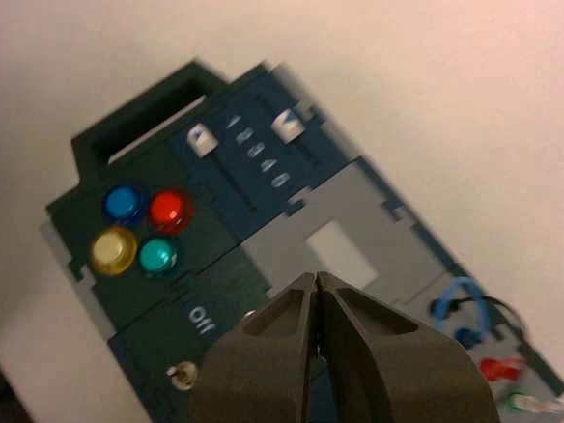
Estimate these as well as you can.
Question: depth check: the spot at (311, 82) beyond the red button seen at (170, 210)?
(a) No
(b) Yes
Answer: b

Question: The spot at (71, 56) is further than the spot at (230, 420) by how much?
(a) 264.6 centimetres
(b) 37.7 centimetres
(c) 72.1 centimetres
(d) 138.2 centimetres
Answer: b

Question: please estimate depth for the spot at (42, 380)
(a) 238.6 centimetres
(b) 35.1 centimetres
(c) 66.5 centimetres
(d) 126.0 centimetres
Answer: b

Question: Identify the one closer to the camera: the spot at (96, 365) or the spot at (18, 96).
(a) the spot at (18, 96)
(b) the spot at (96, 365)
Answer: b

Question: Estimate, in the real 3D scene, the distance from the spot at (42, 380) to the spot at (18, 96).
(a) 28.7 centimetres
(b) 54.4 centimetres
(c) 15.1 centimetres
Answer: a

